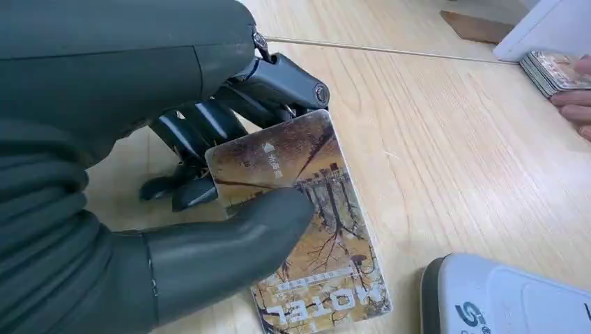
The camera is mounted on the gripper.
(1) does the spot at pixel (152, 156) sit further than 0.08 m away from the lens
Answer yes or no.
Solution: yes
